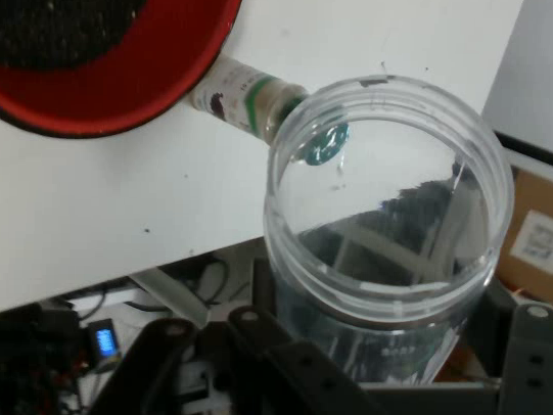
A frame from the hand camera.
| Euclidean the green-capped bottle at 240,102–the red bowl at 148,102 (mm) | 70 |
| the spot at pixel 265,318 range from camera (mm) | 143 |
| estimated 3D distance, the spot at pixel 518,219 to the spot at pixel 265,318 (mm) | 1185 |
